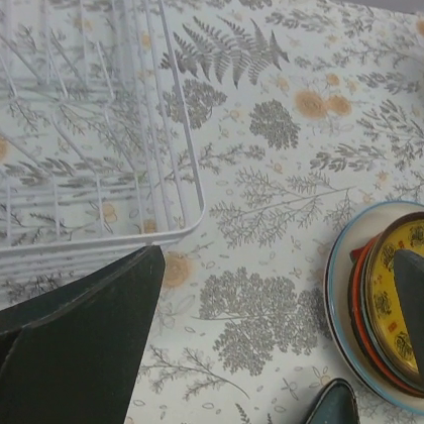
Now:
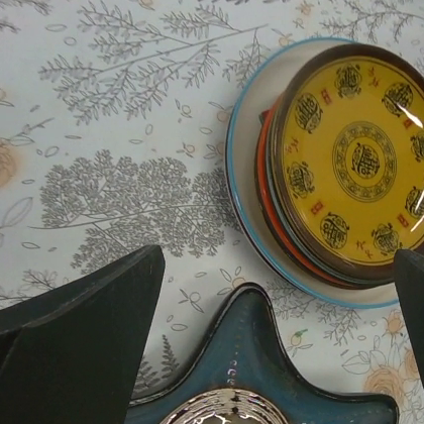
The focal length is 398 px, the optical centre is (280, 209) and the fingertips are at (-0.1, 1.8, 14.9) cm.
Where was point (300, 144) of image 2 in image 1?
[382, 278]
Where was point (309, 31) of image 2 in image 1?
[384, 192]
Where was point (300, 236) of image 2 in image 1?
[381, 346]
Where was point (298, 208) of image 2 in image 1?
[380, 325]
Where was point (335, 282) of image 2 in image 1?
[404, 388]
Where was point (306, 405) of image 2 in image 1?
out of view
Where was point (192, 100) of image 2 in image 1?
[302, 237]
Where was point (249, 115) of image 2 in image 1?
[343, 252]
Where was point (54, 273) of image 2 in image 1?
[201, 352]
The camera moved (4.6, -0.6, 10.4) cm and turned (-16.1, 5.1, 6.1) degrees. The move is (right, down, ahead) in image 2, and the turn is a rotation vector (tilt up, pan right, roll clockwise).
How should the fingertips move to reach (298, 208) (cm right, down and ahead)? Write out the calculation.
Same point in image 1: (380, 325)
Lens distortion: small
Without the rotation = (380, 325) rotated by (16.1, -5.1, -6.1) degrees = (345, 200)
Shift in x = 345 - 298 = 47 px
Pixels from centre = 345 - 280 = 65 px
Depth = (focal length * move right - pixels from centre * move ahead) / shift = (398 * 4.6 - 65 * 10.4) / 47 = (1830.8 - 676) / 47 = 1154.8 / 47 = 24.6 cm
Right of the camera = (x - centre x) * depth / focal length = (298 - 280) * 24.6 / 398 = 1.1 cm
Down from the camera = (y - centre y) * depth / focal length = (208 - 209) * 24.6 / 398 = -0.1 cm
Offset = (right, down, depth) - fingertips = (1.1, -0.1, 24.6) - (-0.1, 1.8, 14.9) = (1.2, -1.9, 9.7) cm
Would the fingertips close on that exact spot? no
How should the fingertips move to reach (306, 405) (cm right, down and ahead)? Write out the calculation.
Same point in image 1: out of view, so can't triangulate
Depth: about 25.2 cm
Right of the camera = (x - centre x) * depth / focal length = (306 - 280) * 25.2 / 398 = 1.6 cm
Down from the camera = (y - centre y) * depth / focal length = (405 - 209) * 25.2 / 398 = 12.4 cm
Offset = (right, down, depth) - fingertips = (1.6, 12.4, 25.2) - (-0.1, 1.8, 14.9) = (1.7, 10.6, 10.3) cm
Would the fingertips close on that exact spot? no
